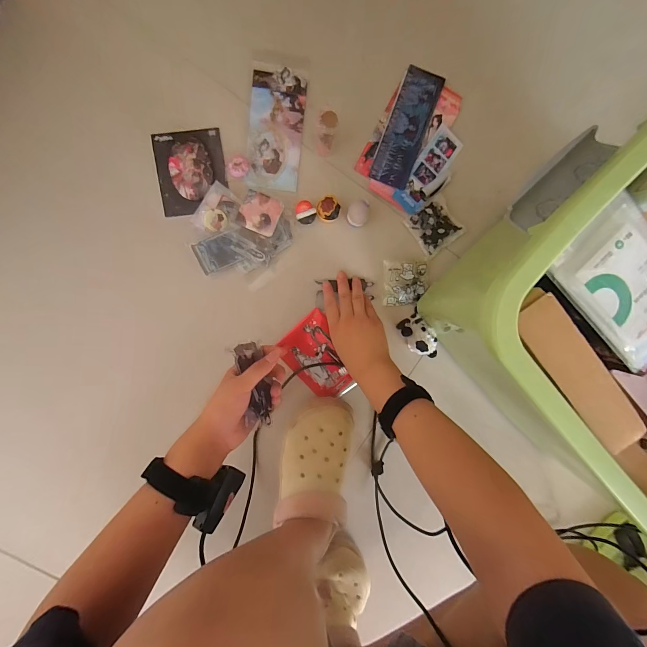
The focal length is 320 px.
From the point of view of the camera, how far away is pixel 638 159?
23.6 centimetres

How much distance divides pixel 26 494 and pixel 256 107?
1.008 m

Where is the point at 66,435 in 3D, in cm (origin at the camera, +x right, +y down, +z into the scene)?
(-65.5, 28.5, 80.8)

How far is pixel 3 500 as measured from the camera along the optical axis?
2.362ft

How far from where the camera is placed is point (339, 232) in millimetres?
493

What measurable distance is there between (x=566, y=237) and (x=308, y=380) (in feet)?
1.222

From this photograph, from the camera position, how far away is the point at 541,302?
25.5 cm

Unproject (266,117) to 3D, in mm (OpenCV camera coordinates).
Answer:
(-86, -308, 475)

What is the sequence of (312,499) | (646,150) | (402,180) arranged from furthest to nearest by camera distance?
(402,180) > (312,499) > (646,150)

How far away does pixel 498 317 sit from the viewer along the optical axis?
24.2cm

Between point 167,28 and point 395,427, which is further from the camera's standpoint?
point 167,28

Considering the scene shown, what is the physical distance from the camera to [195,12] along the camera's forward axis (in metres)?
0.496

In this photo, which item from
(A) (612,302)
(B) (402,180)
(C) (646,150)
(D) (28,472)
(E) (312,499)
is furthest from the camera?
(D) (28,472)

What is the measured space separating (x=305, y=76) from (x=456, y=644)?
2.462 ft

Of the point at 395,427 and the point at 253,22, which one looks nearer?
the point at 395,427

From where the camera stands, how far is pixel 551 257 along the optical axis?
237mm

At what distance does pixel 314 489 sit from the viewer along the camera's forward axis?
0.444 m

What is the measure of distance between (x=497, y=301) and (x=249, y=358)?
27.2 cm

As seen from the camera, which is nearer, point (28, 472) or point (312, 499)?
point (312, 499)

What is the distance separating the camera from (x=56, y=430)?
0.791m

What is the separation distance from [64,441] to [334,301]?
0.818 metres

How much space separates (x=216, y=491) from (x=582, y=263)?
16.87 inches

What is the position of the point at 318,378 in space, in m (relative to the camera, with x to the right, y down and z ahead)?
(-0.008, 0.088, 0.509)
